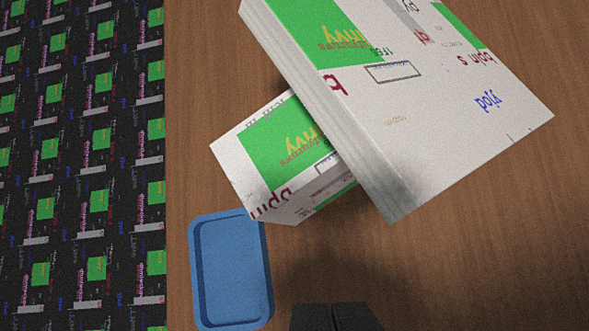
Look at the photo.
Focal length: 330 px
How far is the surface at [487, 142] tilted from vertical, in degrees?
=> 46
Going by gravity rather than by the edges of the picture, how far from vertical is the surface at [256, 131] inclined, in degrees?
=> 90
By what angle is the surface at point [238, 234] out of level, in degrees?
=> 0
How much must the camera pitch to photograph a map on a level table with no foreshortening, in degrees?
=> 17
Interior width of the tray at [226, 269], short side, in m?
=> 0.04
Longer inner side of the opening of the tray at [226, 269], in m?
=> 0.07
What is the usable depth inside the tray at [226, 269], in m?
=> 0.01
